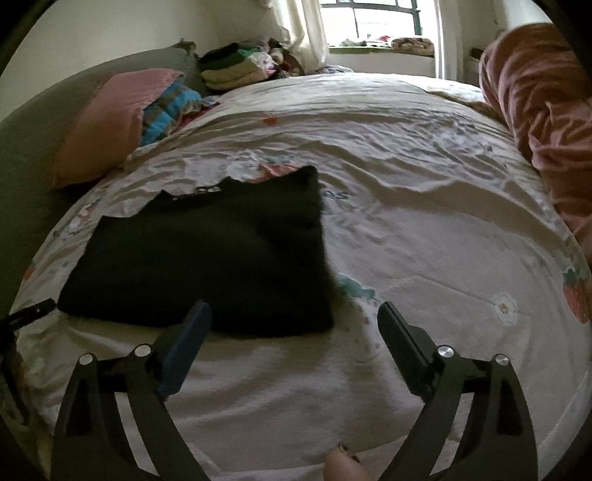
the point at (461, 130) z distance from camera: 36.6 cm.
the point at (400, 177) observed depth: 27.8 cm.
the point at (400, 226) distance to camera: 22.8 cm.
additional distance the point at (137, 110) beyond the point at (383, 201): 27.7 cm.
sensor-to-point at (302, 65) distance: 184.7 cm.
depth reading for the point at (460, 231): 20.2 cm.
